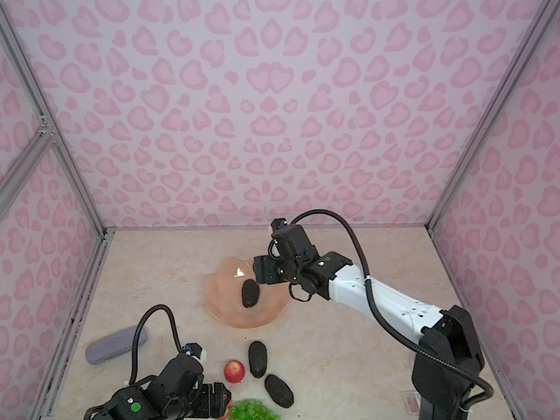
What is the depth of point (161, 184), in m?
1.132
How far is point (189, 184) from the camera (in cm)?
113.4
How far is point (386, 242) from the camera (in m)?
1.201
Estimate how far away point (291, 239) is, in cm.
66.7
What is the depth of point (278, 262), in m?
0.784
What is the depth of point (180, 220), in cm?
125.2
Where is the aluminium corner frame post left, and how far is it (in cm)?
(86, 191), 113.2 cm
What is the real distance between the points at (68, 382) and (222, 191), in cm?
70.9
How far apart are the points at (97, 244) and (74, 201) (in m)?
0.191
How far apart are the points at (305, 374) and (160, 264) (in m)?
0.573
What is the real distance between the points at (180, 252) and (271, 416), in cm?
62.0
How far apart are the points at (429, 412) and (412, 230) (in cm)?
79.9
